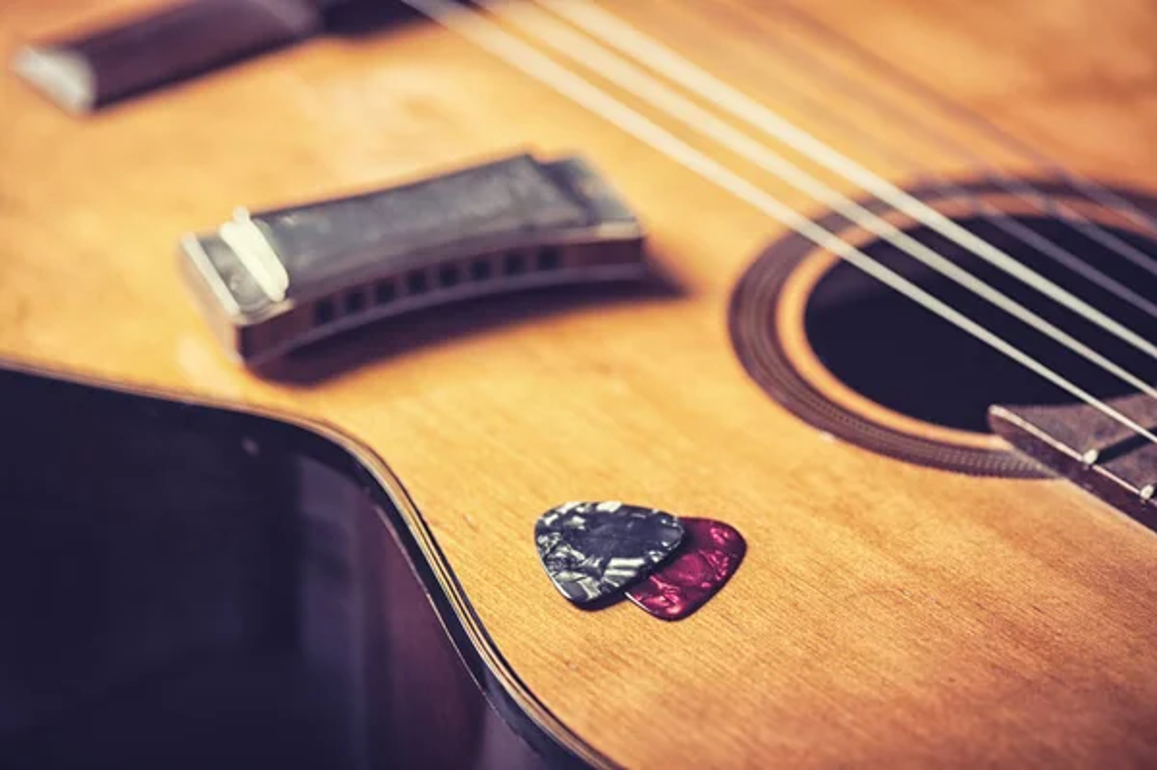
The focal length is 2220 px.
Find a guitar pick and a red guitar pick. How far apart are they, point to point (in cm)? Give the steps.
Guitar pick: pixel (602, 547), depth ≈ 41.1 cm
Red guitar pick: pixel (691, 570), depth ≈ 40.9 cm
Gap in the image plane ≈ 1.7 cm
Depth gap = 41.1 - 40.9 = 0.2 cm
Total distance = sqrt(gap in the image plane^2 + depth gap^2) = sqrt(1.7^2 + 0.2^2) = 1.7 cm
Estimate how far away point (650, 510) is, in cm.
42.1
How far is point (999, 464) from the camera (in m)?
0.436
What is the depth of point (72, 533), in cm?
54.0
